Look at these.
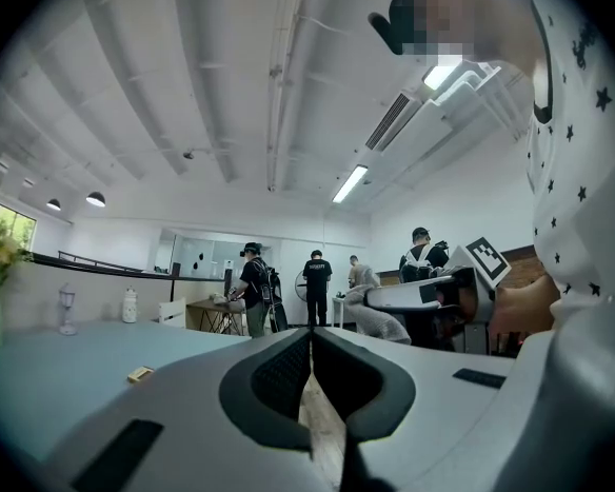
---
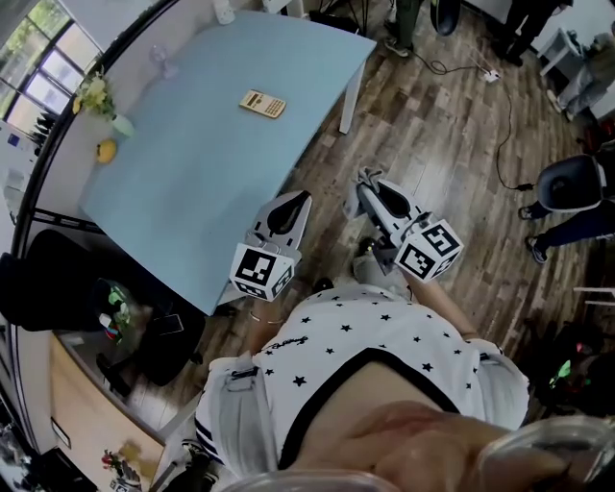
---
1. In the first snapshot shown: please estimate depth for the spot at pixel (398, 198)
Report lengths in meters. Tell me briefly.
About 3.61 m.
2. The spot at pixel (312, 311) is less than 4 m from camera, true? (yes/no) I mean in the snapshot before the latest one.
yes
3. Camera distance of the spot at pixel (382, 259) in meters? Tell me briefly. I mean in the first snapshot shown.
It's 3.93 m away.
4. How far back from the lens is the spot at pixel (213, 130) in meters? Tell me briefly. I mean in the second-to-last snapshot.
2.37 m, roughly.
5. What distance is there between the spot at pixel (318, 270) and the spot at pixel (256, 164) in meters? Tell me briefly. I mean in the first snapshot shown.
Somewhere around 2.79 m.
